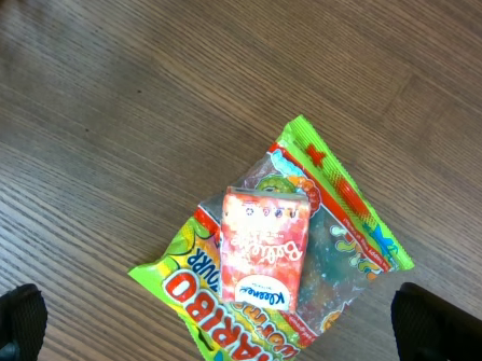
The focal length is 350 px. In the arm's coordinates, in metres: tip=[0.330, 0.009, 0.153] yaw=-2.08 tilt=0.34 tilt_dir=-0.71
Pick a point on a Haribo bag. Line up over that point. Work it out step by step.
Haribo bag: at (249, 338)
Spot straight below the gripper: (204, 196)
Gap right in the picture ≈ 0.033 m
Gap up in the picture ≈ -0.097 m
Picture right, in the arm's axes = (cos(yaw), sin(yaw)) = (cos(-2.08), sin(-2.08)) = (-0.487, -0.873)
Picture up, in the arm's axes = (-sin(yaw), cos(yaw)) = (0.873, -0.487)
Move = gap right × picture right + gap up × picture up = 0.033 × (-0.487, -0.873) + (-0.097) × (0.873, -0.487) = (-0.101, 0.018) m
Target = tip + move = (0.330, 0.009) + (-0.101, 0.018) = (0.229, 0.027) m
Length of the move = √((-0.101)² + 0.018²) = 0.103 m
Lined up before the move (within 0.02 m)? 0.103 ≥ 0.02, so no
